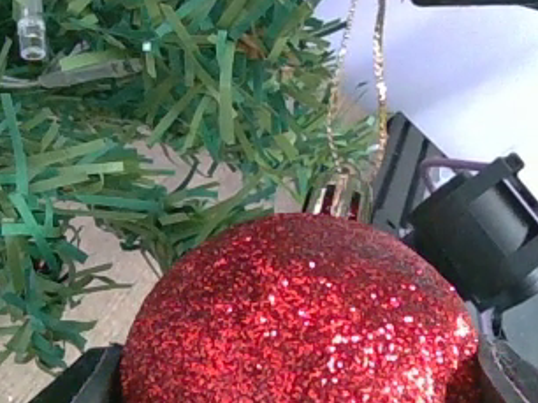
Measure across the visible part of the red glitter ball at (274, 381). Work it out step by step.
True size ≈ 4.1 cm
Endpoints: (120, 381), (477, 381)
Size in pixels = 477 - 120 = 357 px
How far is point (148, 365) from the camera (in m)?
0.077
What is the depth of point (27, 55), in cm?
12.8
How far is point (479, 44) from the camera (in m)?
0.740
